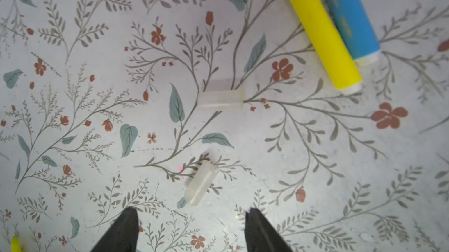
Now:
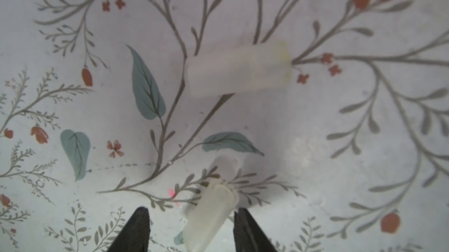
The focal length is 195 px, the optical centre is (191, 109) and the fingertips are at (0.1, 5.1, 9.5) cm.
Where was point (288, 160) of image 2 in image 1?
[246, 151]
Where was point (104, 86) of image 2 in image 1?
[154, 101]
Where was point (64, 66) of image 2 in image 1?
[134, 89]
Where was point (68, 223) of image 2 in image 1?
[107, 189]
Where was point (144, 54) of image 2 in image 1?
[178, 88]
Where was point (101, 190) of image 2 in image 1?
[137, 165]
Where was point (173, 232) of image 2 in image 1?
[177, 198]
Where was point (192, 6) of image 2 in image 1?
[204, 70]
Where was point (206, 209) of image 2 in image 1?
[199, 180]
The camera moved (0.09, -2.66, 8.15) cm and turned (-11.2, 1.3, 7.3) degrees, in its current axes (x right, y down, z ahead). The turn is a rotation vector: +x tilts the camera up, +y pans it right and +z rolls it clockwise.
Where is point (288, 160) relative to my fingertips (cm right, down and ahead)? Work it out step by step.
Match in image 1: (246, 151)
Lens distortion: small
Corrected for the turn = (246, 151) rotated by (11.2, -1.3, -7.3) degrees = (243, 105)
Shift in y = 105 - 160 = -55 px
Pixels from centre = 105 - 109 = -4 px
Depth = (focal length * move down - pixels from centre * move ahead) / shift = (195 * (-2.66) - (-4) * 8.15) / (-55) = (-518.7 - (-32.6)) / (-55) = -486.1 / (-55) = 8.8 cm
Right of the camera: about 4.4 cm
Down from the camera: about 2.1 cm
From the fingertips = (right, down, depth) - fingertips = (4.4, 2.1, 8.8) - (0.1, 5.1, 9.5) = (4.3, -3.0, -0.7) cm
If I closed now, would that point be between the fingertips? no
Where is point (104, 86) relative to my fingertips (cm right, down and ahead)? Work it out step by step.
Match in image 1: (154, 101)
Lens distortion: small
Corrected for the turn = (154, 101) rotated by (11.2, -1.3, -7.3) degrees = (145, 67)
Shift in x = 145 - 104 = 41 px
Pixels from centre = 145 - 191 = -46 px
Depth = (focal length * move right - pixels from centre * move ahead) / shift = (195 * 0.09 - (-46) * 8.15) / 41 = (17.55 - (-374.9)) / 41 = 392.45 / 41 = 9.6 cm
Right of the camera = (x - centre x) * depth / focal length = (104 - 191) * 9.6 / 195 = -4.3 cm
Down from the camera = (y - centre y) * depth / focal length = (86 - 109) * 9.6 / 195 = -1.1 cm
From the fingertips = (right, down, depth) - fingertips = (-4.3, -1.1, 9.6) - (0.1, 5.1, 9.5) = (-4.4, -6.2, 0.1) cm
If I closed now, would that point be between the fingertips? no
